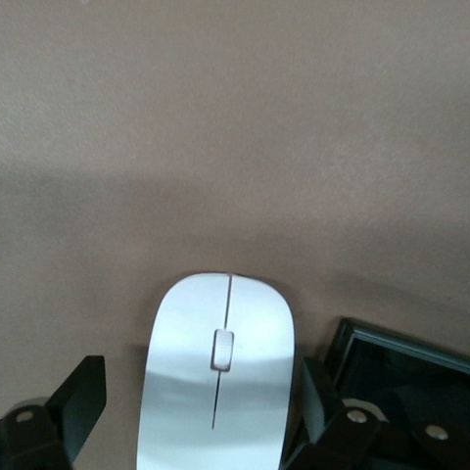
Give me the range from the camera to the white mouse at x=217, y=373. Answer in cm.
13.8
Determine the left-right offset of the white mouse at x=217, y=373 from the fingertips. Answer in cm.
right: 0.7
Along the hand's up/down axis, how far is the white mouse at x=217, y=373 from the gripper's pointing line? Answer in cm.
up: 1.6
